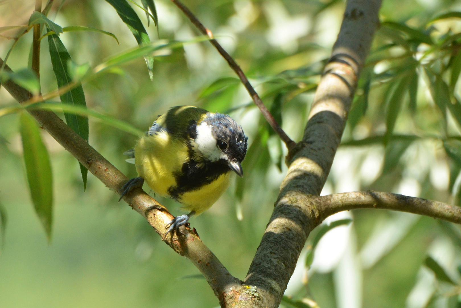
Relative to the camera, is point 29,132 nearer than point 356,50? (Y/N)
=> Y
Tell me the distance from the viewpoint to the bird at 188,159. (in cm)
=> 36.2 centimeters
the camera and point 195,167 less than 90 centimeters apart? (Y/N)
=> Y
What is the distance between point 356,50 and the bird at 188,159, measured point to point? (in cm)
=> 10.9 centimeters
